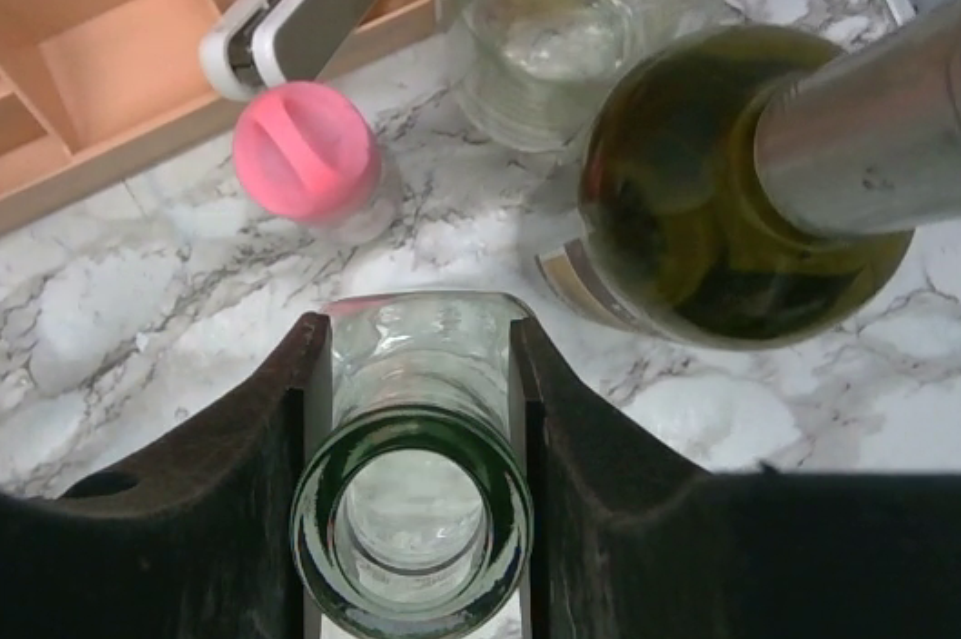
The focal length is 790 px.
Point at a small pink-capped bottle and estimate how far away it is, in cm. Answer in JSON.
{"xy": [307, 151], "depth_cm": 22.6}
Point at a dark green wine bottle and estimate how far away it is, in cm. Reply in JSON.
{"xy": [756, 175], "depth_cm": 13.7}
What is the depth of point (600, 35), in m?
0.229
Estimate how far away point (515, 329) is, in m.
0.136
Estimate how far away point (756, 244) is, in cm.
14.6
